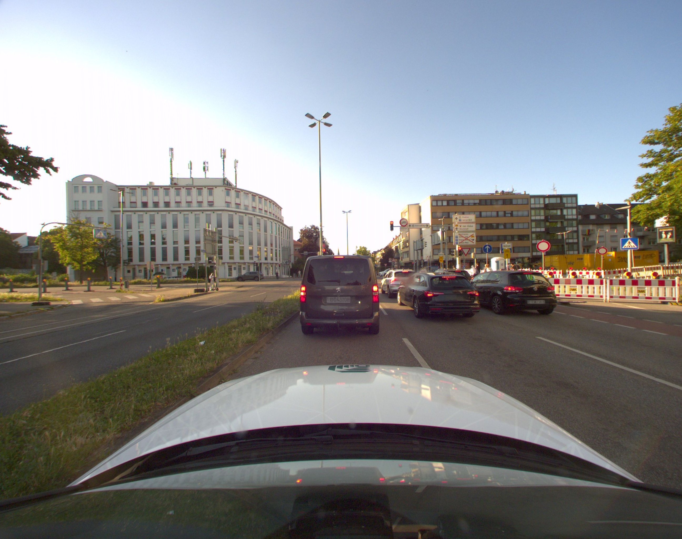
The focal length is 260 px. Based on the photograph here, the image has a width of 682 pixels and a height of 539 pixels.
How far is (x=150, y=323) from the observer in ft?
26.7

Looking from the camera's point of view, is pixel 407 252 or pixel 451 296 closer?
pixel 451 296

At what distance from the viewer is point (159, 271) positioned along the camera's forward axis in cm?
5642

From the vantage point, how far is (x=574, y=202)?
60.5m

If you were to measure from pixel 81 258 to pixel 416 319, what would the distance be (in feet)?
170

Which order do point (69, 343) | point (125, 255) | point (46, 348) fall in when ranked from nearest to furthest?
1. point (46, 348)
2. point (69, 343)
3. point (125, 255)

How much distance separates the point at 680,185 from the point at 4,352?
2360 cm

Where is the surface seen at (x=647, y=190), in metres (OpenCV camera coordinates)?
(19.07, -4.81, 16.12)

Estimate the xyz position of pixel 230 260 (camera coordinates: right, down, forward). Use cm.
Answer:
(-2628, -166, 5840)

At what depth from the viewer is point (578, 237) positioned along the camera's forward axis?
60.5 m

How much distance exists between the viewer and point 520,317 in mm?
7974

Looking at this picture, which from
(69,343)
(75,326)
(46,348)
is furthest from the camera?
(75,326)

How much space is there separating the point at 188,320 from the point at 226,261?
177ft

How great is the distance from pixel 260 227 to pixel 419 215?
41065mm

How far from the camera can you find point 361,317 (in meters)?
5.70

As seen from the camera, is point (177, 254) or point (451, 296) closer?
point (451, 296)

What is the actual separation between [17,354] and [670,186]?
76.7ft

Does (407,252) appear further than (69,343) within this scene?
Yes

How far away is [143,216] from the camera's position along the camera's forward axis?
184ft

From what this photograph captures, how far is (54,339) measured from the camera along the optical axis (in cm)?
643

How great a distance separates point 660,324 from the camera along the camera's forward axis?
21.8ft

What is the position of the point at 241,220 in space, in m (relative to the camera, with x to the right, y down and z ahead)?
(-24.62, -11.05, 60.33)

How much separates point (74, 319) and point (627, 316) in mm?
20082
